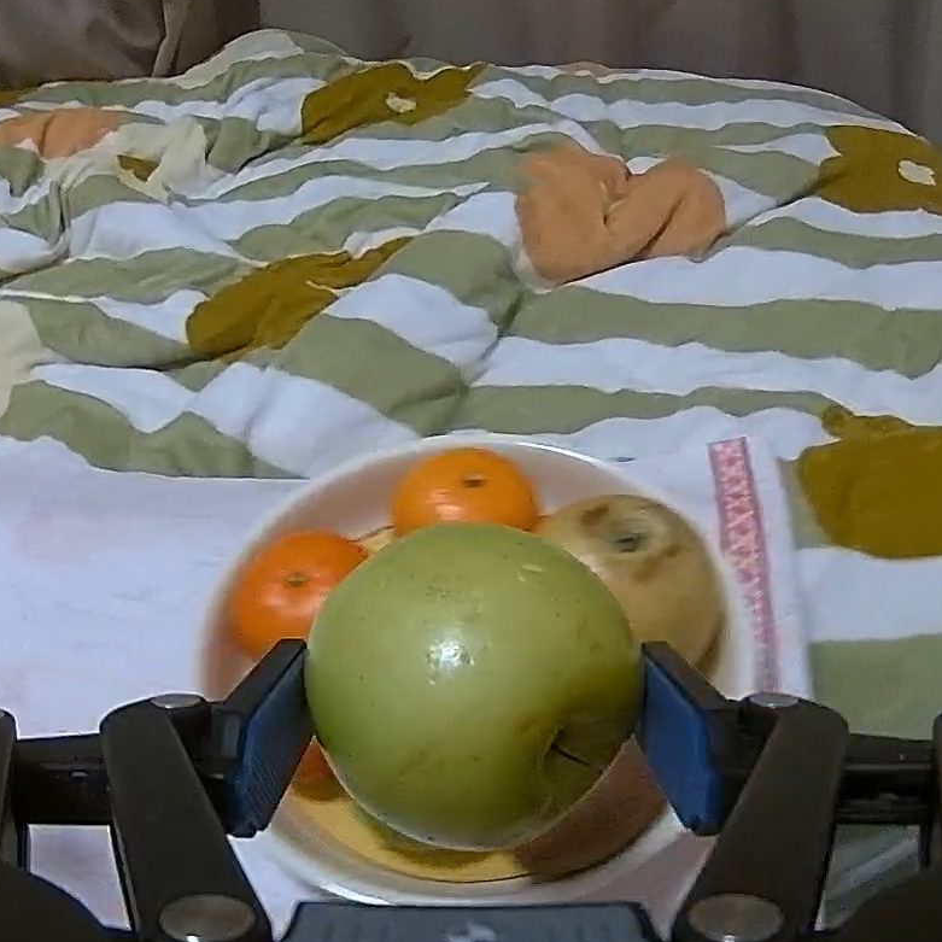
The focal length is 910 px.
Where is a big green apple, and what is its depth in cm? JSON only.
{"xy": [471, 663], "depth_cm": 11.4}
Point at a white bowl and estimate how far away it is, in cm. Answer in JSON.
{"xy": [350, 501], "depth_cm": 37.0}
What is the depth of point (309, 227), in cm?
91.3
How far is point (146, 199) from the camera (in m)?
0.930
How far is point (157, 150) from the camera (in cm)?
106.1
